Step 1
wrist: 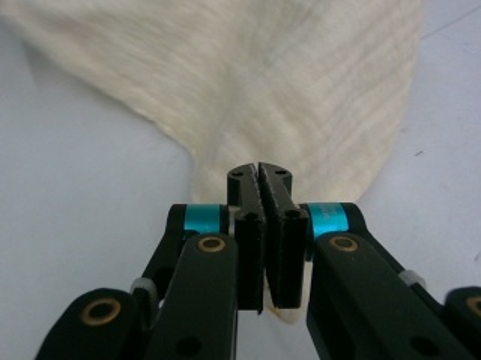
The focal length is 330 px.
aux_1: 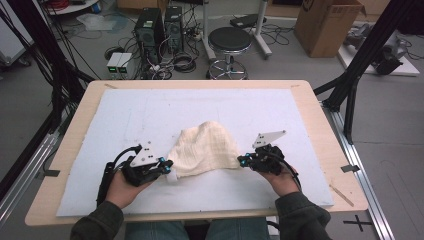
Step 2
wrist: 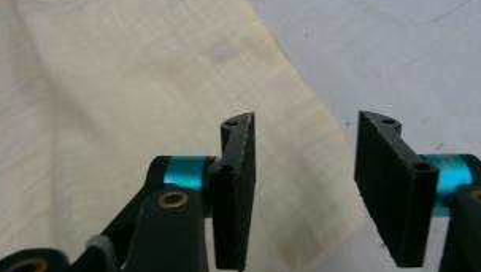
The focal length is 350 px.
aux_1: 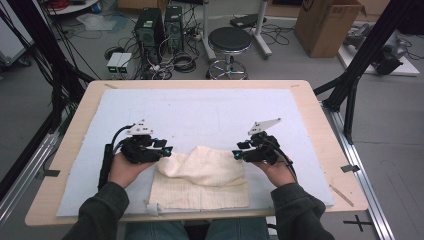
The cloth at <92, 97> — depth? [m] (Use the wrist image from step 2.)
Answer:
Approx. 0.211 meters.
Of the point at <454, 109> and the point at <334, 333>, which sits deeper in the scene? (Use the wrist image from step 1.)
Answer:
The point at <454, 109>.
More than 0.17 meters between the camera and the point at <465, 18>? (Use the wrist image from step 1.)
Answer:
Yes.
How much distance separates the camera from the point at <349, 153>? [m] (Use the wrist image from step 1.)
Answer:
Approx. 0.156 meters.
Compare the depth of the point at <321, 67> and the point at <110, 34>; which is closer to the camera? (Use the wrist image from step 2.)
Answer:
The point at <321, 67>.
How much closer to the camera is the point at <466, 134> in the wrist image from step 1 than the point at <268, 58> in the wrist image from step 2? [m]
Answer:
0.032 meters.
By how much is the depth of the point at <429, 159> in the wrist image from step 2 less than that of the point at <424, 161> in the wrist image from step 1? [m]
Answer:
0.085 meters.
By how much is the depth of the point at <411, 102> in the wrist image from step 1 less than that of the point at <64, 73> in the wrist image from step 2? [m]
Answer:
0.046 meters.
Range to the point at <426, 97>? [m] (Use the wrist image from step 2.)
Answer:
Approx. 0.169 meters.
